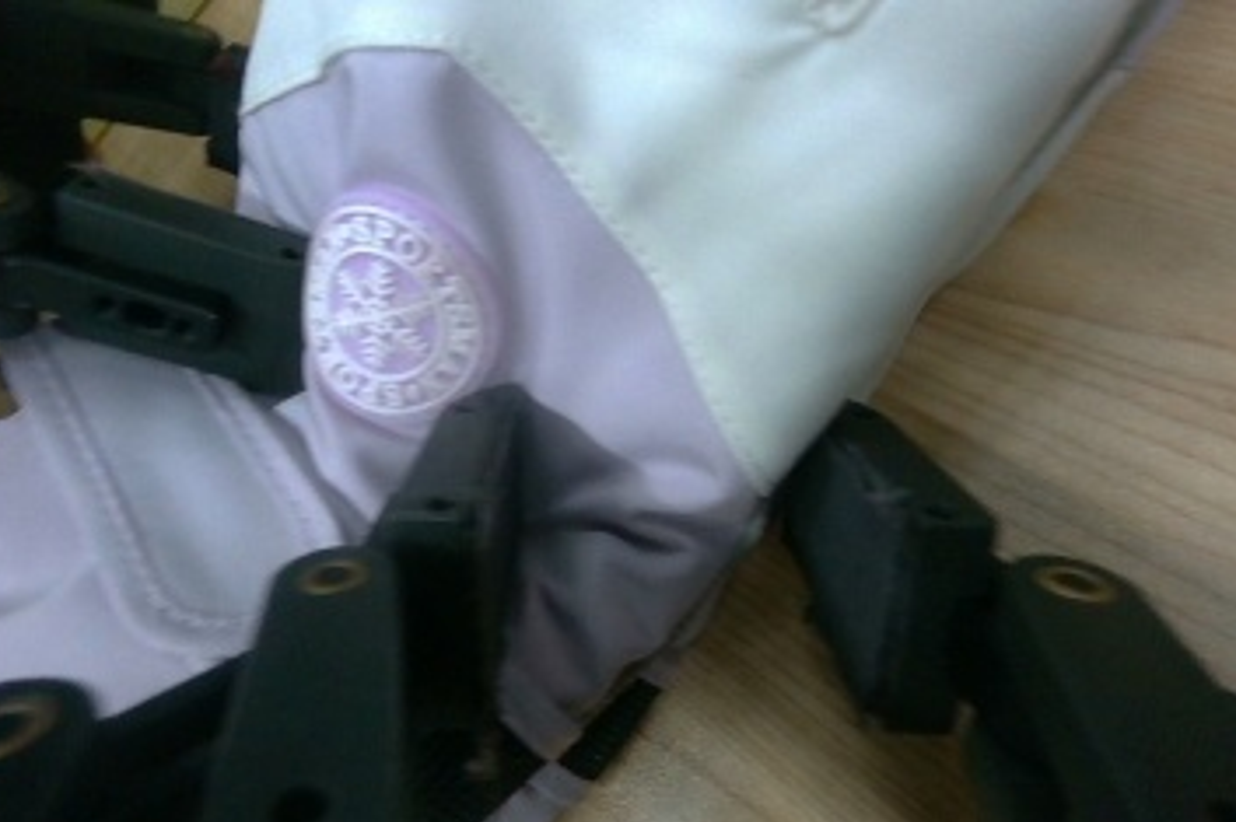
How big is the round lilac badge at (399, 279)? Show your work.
Actual size ≈ 2.7 cm
Edges: (399, 194), (399, 414)
Apparent size = 414 - 194 = 220 px
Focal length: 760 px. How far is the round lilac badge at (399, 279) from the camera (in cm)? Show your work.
Depth = focal length × actual size / apparent size = 760 × 2.7 / 220 = 9.3 cm
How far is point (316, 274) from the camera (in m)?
0.090
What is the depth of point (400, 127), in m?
0.083
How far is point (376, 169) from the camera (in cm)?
8.6
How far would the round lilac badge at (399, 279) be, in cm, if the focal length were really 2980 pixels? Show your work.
Depth = focal length × actual size / apparent size = 2980 × 2.7 / 220 = 36.6 cm
